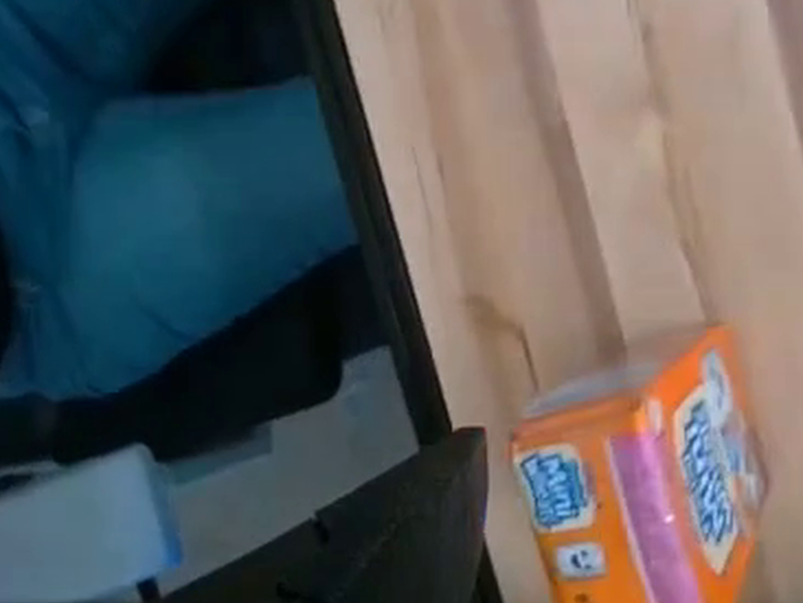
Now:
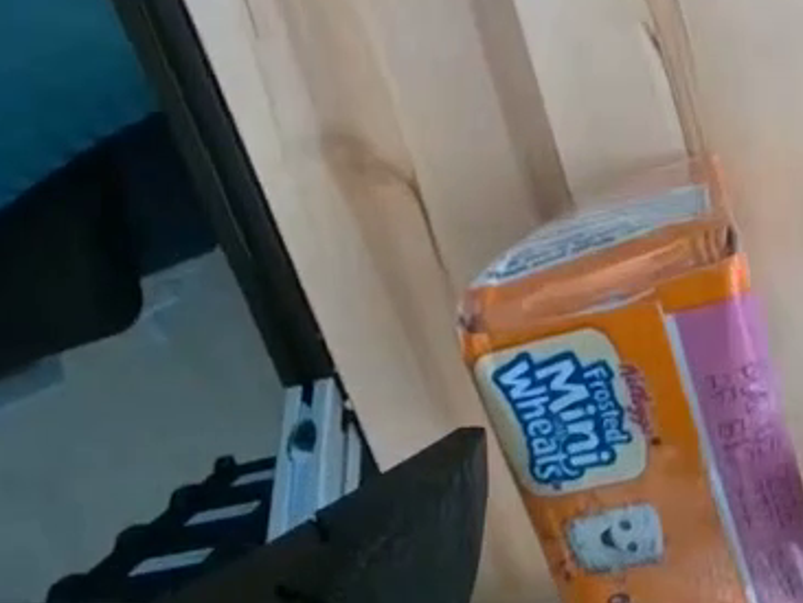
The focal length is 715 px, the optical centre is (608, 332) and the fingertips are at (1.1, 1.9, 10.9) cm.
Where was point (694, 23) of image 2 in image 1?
[710, 236]
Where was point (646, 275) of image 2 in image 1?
[599, 415]
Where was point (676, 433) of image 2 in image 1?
[609, 501]
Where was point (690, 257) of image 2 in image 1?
[622, 407]
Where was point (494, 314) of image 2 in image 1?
[525, 430]
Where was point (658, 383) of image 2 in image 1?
[600, 473]
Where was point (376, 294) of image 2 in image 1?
[490, 408]
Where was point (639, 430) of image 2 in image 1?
[591, 499]
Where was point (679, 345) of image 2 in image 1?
[611, 454]
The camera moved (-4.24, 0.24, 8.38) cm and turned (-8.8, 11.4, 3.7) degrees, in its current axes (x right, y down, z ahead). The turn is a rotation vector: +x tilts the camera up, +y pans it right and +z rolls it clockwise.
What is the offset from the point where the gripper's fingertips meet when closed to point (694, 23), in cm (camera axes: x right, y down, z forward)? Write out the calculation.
In image 1: (710, 236)
Lens distortion: small
With the camera's turn undone = (710, 236) rotated by (8.8, -11.4, -3.7) degrees = (558, 120)
Shift in x = 558 − 694 = -136 px
Pixels from centre = 558 − 608 = -50 px
Depth = (focal length × move right − pixels from centre × move ahead) ÷ shift = (715 × (-4.24) − (-50) × 8.38) ÷ (-136) = (-3031.6 − (-419)) ÷ (-136) = -2612.6 ÷ (-136) = 19.2 cm
Right of the camera = (x − centre x) × depth ÷ focal length = (694 − 608) × 19.2 ÷ 715 = 2.3 cm
Down from the camera = (y − centre y) × depth ÷ focal length = (23 − 332) × 19.2 ÷ 715 = -8.3 cm
From the fingertips = (right, down, depth) − fingertips = (2.3, -8.3, 19.2) − (1.1, 1.9, 10.9) = (1.2, -10.2, 8.3) cm
Between the fingers? no
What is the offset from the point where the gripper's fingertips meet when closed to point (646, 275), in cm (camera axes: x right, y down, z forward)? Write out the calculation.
In image 1: (599, 415)
Lens distortion: small
With the camera's turn undone = (599, 415) rotated by (8.8, -11.4, -3.7) degrees = (457, 310)
Shift in x = 457 − 646 = -189 px
Pixels from centre = 457 − 608 = -151 px
Depth = (focal length × move right − pixels from centre × move ahead) ÷ shift = (715 × (-4.24) − (-151) × 8.38) ÷ (-189) = (-3031.6 − (-1265.38)) ÷ (-189) = -1766.22 ÷ (-189) = 9.3 cm
Right of the camera = (x − centre x) × depth ÷ focal length = (646 − 608) × 9.3 ÷ 715 = 0.5 cm
Down from the camera = (y − centre y) × depth ÷ focal length = (275 − 332) × 9.3 ÷ 715 = -0.7 cm
From the fingertips = (right, down, depth) − fingertips = (0.5, -0.7, 9.3) − (1.1, 1.9, 10.9) = (-0.6, -2.6, -1.6) cm
Between the fingers? no
